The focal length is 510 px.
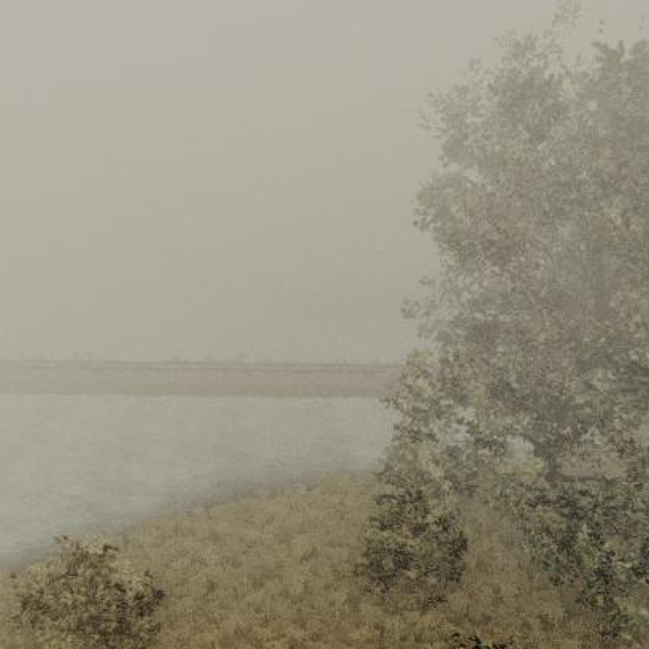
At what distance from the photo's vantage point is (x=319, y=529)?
1690 cm

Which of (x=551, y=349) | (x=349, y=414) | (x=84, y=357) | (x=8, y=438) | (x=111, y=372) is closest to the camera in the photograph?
(x=551, y=349)

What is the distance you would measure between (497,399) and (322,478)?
28.7 ft

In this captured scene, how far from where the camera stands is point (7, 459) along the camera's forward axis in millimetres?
21252

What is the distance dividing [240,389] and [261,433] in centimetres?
641

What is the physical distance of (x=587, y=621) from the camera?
14173 mm

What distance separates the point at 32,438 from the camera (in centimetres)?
2353

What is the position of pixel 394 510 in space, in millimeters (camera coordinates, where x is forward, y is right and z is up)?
(14757, 1999, -5525)

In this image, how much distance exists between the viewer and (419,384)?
1418 centimetres

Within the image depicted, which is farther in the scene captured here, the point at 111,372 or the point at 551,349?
the point at 111,372

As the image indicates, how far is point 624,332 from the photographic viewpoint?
1371cm

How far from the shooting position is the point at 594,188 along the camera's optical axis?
37.6ft

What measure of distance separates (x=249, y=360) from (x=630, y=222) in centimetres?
3192

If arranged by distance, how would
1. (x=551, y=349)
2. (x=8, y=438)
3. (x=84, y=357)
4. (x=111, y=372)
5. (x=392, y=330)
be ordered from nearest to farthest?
(x=551, y=349), (x=8, y=438), (x=111, y=372), (x=84, y=357), (x=392, y=330)

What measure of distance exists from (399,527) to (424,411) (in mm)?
4089

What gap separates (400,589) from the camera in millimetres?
14473

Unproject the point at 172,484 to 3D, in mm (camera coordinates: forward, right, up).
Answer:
(20024, -6358, -6729)

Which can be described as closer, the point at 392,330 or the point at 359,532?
the point at 359,532

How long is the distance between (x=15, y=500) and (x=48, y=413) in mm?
9789

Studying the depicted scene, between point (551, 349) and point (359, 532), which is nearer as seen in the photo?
point (551, 349)

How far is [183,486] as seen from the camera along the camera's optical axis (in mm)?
19948

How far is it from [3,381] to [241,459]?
17623 mm
